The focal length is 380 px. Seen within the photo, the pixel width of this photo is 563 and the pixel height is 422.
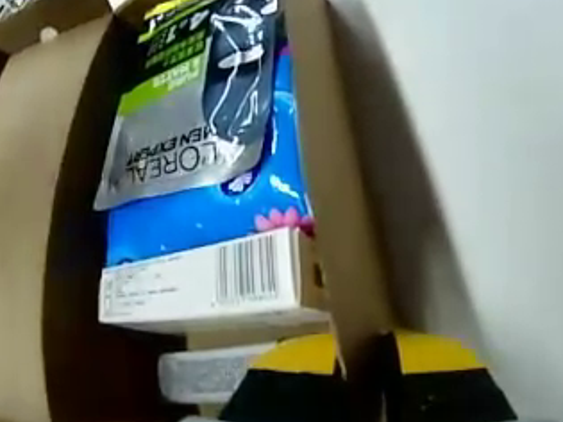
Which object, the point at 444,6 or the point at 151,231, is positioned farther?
the point at 444,6

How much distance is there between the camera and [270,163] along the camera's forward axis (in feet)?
0.505

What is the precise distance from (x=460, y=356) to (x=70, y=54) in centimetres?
31.2

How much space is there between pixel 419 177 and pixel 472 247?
4.6cm

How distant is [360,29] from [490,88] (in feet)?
0.346

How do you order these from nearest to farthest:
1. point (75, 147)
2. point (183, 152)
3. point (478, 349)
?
point (478, 349), point (183, 152), point (75, 147)

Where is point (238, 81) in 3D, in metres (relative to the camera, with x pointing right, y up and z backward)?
(-0.022, 0.062, -0.177)

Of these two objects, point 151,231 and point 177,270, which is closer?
point 177,270

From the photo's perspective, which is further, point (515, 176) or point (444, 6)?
point (444, 6)

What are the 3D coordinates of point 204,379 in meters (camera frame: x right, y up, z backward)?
(-0.040, -0.081, -0.168)

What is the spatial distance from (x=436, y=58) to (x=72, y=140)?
230mm

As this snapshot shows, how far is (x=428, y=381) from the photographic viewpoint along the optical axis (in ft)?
0.267

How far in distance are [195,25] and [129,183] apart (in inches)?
4.11

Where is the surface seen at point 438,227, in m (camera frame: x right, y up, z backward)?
(0.075, -0.009, -0.170)

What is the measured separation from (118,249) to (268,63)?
0.405 feet

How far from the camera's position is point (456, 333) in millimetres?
150

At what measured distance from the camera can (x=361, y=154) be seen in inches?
8.03

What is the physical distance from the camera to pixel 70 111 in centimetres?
21.4

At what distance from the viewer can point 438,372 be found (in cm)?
8.5

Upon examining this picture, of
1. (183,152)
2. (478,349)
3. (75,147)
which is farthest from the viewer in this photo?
(75,147)

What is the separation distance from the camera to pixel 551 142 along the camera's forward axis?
15.0 centimetres

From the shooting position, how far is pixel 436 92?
0.193 m

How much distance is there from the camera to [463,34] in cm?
19.5
